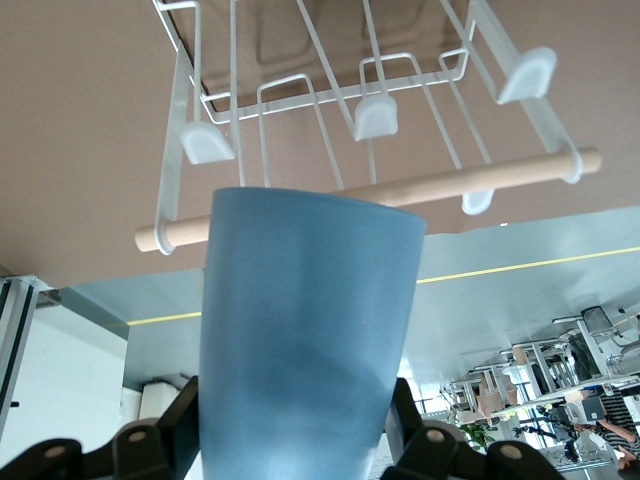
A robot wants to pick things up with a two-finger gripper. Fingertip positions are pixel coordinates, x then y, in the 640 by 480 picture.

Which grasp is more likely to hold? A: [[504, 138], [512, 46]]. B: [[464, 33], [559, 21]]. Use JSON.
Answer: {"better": "B", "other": "finger_hits_object"}

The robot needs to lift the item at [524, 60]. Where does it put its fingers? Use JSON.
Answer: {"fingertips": [[455, 77], [557, 1]]}

